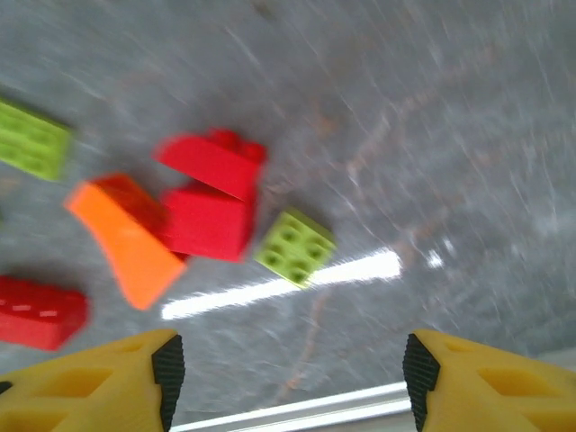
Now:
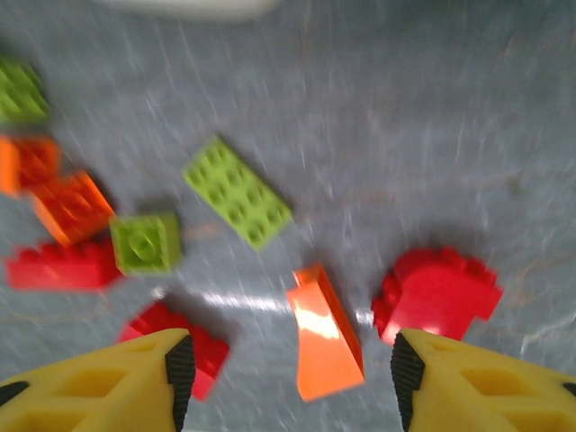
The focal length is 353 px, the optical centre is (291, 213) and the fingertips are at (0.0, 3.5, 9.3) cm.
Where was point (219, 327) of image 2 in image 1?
[67, 278]
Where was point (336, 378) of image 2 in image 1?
[157, 275]
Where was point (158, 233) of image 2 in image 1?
out of view
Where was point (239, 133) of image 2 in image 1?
out of view
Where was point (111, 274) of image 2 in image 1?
out of view
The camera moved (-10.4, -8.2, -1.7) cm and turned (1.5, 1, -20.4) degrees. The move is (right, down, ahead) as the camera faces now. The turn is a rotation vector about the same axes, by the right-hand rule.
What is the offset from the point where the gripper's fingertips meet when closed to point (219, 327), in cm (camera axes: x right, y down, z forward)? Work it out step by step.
In image 1: (67, 278)
Lens distortion: small
With the camera's turn undone = (67, 278) rotated by (-1.5, -1, 20.4) degrees = (47, 204)
Parallax in x = 47 - 219 = -172 px
Pixels from centre = 47 - 291 = -244 px
Depth = (focal length × move right - pixels from centre × move ahead) / parallax = (353 × (-10.4) - (-244) × (-1.7)) / (-172) = (-3671.2 - 414.8) / (-172) = -4086 / (-172) = 23.8 cm
Right of the camera = (x - centre x) × depth / focal length = (219 - 291) × 23.8 / 353 = -4.9 cm
Down from the camera = (y - centre y) × depth / focal length = (327 - 213) × 23.8 / 353 = 7.7 cm
Offset = (right, down, depth) - fingertips = (-4.9, 7.7, 23.8) - (0.0, 3.5, 9.3) = (-4.9, 4.2, 14.5) cm
Would the fingertips close on that exact spot? no
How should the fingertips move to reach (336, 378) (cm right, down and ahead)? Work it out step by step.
In image 1: (157, 275)
Lens distortion: small
With the camera's turn undone = (157, 275) rotated by (-1.5, -1, 20.4) degrees = (135, 233)
Parallax in x = 135 - 336 = -201 px
Pixels from centre = 135 - 291 = -156 px
Depth = (focal length × move right - pixels from centre × move ahead) / parallax = (353 × (-10.4) - (-156) × (-1.7)) / (-201) = (-3671.2 - 265.2) / (-201) = -3936.4 / (-201) = 19.6 cm
Right of the camera = (x - centre x) × depth / focal length = (336 - 291) × 19.6 / 353 = 2.5 cm
Down from the camera = (y - centre y) × depth / focal length = (378 - 213) × 19.6 / 353 = 9.2 cm
Offset = (right, down, depth) - fingertips = (2.5, 9.2, 19.6) - (0.0, 3.5, 9.3) = (2.5, 5.7, 10.3) cm
Would the fingertips close on that exact spot? no
